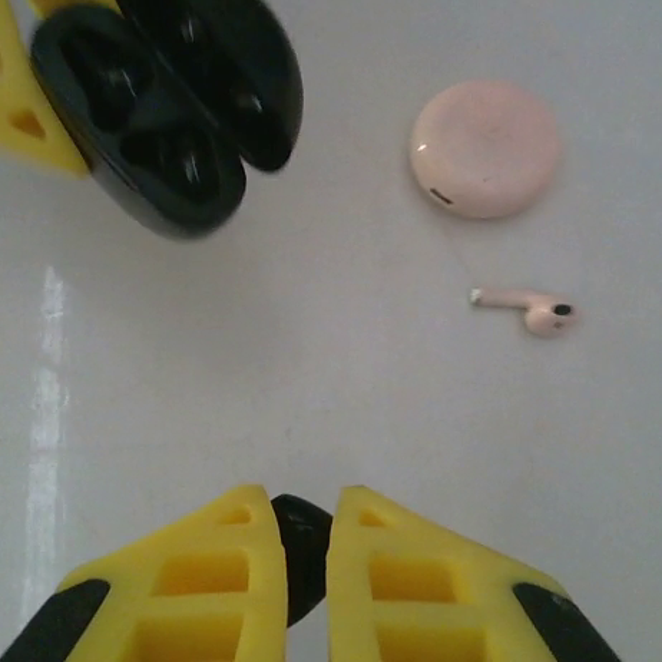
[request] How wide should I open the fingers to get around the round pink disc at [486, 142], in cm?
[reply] 4.9 centimetres
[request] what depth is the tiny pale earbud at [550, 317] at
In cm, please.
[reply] 17.4 centimetres
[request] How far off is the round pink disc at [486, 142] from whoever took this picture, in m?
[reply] 0.185 metres
